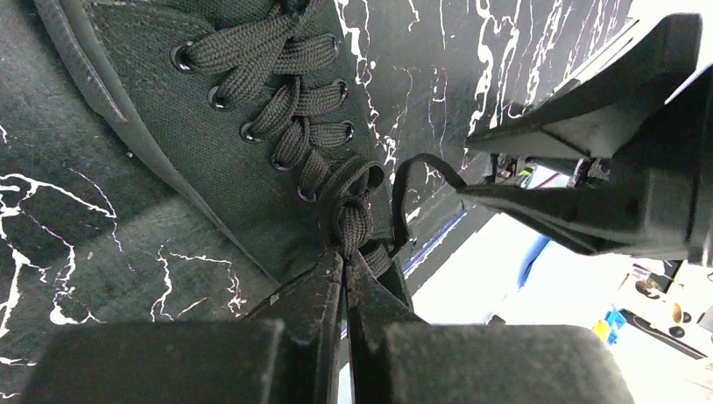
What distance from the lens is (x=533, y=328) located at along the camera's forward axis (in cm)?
3.3

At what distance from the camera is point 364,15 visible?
198mm

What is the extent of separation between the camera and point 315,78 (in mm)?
131

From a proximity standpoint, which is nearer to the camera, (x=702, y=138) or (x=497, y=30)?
(x=702, y=138)

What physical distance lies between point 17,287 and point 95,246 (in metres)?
0.027

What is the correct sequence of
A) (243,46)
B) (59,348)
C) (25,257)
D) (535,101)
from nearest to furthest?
(59,348) < (243,46) < (25,257) < (535,101)

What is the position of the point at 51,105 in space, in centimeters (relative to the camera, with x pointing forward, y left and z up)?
(12.0, 9.9, 3.1)

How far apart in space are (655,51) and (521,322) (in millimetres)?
927

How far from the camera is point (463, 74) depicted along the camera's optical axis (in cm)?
29.4

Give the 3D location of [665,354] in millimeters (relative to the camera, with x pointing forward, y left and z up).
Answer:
(2297, -1873, -925)

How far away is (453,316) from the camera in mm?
576

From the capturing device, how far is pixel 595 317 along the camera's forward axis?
2.470m

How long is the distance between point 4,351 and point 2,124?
90mm

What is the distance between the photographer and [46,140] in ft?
0.402

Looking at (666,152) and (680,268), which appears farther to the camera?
(680,268)

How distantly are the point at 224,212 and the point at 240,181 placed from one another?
1.5cm

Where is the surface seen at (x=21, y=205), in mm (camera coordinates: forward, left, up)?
(125, 114, -1)

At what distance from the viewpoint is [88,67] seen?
103mm

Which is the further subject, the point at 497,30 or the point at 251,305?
the point at 497,30

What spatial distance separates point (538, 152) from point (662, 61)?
0.320 feet

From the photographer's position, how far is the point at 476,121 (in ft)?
1.125

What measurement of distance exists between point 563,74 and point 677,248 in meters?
0.400

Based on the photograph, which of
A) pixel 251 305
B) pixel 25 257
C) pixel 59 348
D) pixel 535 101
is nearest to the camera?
pixel 59 348
